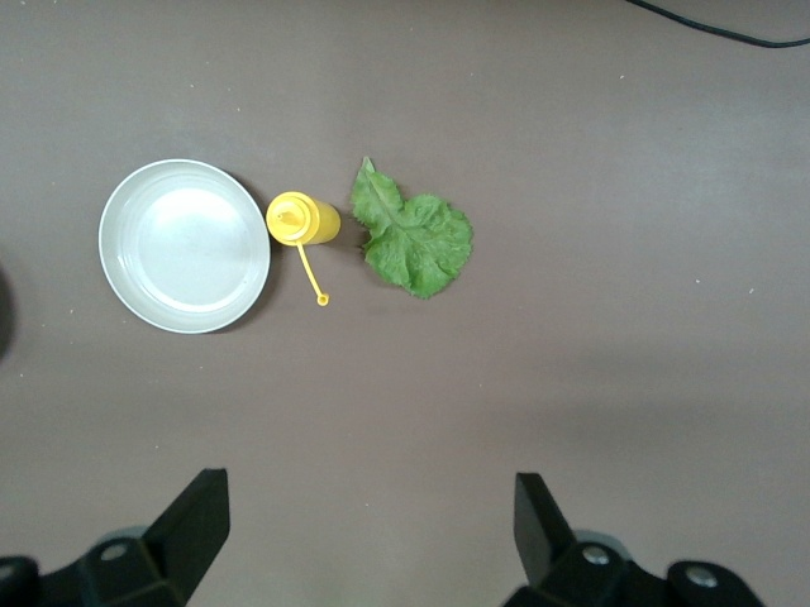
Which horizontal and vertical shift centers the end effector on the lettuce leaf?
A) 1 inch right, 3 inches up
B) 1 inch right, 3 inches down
A)
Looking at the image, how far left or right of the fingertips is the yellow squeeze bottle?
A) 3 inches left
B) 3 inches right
A)
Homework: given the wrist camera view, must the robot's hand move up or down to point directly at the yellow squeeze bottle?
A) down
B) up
B)
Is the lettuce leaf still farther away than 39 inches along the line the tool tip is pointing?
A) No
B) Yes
A)
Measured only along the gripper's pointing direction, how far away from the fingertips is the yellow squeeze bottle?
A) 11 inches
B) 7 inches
A)
